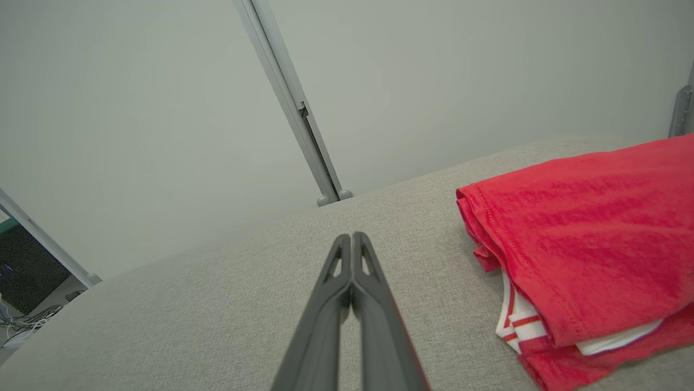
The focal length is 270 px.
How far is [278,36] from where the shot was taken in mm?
610

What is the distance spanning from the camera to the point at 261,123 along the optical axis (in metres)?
0.712

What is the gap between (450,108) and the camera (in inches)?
26.62

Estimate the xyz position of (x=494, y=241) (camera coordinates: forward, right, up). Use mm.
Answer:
(200, 111, -19)

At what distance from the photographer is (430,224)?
30.5cm

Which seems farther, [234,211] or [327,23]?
[234,211]

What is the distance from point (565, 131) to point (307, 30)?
705 millimetres

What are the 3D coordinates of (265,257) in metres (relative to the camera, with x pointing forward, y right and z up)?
(0.366, -0.111, -0.056)

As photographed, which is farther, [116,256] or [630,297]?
[116,256]

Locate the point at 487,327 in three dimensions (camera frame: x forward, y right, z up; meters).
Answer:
(0.190, 0.101, -0.079)

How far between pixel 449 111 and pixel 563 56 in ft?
0.931

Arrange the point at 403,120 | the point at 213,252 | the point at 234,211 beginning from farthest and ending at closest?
the point at 234,211, the point at 403,120, the point at 213,252

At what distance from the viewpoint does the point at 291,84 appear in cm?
66.2

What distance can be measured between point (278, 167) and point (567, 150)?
2.126 ft

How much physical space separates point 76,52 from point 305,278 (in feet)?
2.791

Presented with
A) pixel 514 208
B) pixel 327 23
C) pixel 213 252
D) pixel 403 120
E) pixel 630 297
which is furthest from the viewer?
pixel 403 120

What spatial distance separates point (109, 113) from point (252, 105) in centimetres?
39.7

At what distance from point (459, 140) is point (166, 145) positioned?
811 mm

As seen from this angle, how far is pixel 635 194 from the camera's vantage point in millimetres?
168

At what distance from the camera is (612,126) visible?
2.242ft

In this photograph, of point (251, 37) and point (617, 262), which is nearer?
point (617, 262)

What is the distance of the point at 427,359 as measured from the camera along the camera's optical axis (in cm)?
18.5

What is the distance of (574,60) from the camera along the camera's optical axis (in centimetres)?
61.2
